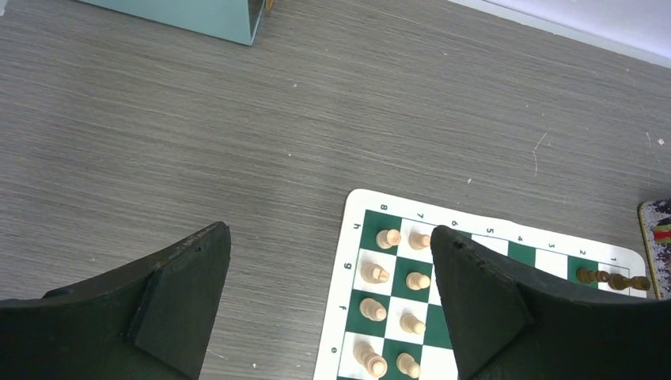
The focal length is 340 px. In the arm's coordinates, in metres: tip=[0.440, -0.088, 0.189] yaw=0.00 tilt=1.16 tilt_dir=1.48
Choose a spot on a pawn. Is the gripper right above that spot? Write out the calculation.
Pawn: pixel (369, 359)
Spot straight below the gripper: (298, 262)
Offset right in the image ≈ 0.052 m
Offset up in the image ≈ -0.076 m
Image right, in the arm's axes = (cos(yaw), sin(yaw)) = (cos(0.00), sin(0.00)) = (1.000, 0.000)
Image up, in the arm's axes = (-sin(yaw), cos(yaw)) = (0.000, 1.000)
Move = offset right · image right + offset up · image up = 0.052 · (1.000, 0.000) + (-0.076) · (0.000, 1.000) = (0.052, -0.076) m
Goal = tip + move = (0.440, -0.088) + (0.052, -0.076) = (0.492, -0.164) m
Length of the move = √(0.052² + (-0.076)²) = 0.092 m
Lined up (within 0.02 m)? 0.092 ≥ 0.02, so no
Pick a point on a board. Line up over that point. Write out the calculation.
Board: pixel (555, 252)
Spot straight below the gripper: (298, 262)
Offset right in the image ≈ 0.264 m
Offset up in the image ≈ 0.011 m
Image right, in the arm's axes = (cos(yaw), sin(yaw)) = (cos(0.00), sin(0.00)) = (1.000, 0.000)
Image up, in the arm's axes = (-sin(yaw), cos(yaw)) = (0.000, 1.000)
Move = offset right · image right + offset up · image up = 0.264 · (1.000, 0.000) + 0.011 · (0.000, 1.000) = (0.264, 0.011) m
Goal = tip + move = (0.440, -0.088) + (0.264, 0.011) = (0.704, -0.077) m
Length of the move = √(0.264² + 0.011²) = 0.264 m
Lined up already (within 0.02 m)? 0.264 ≥ 0.02, so no
